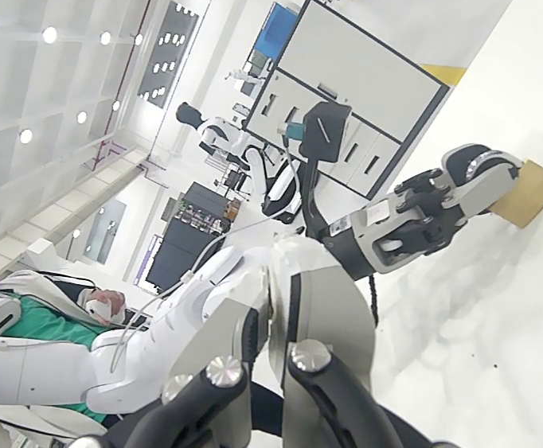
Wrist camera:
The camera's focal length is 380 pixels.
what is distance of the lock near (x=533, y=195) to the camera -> Approximately 0.29 m.
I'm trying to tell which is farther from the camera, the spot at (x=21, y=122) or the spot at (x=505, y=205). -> The spot at (x=21, y=122).
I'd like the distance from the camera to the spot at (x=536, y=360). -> Approximately 0.24 m.
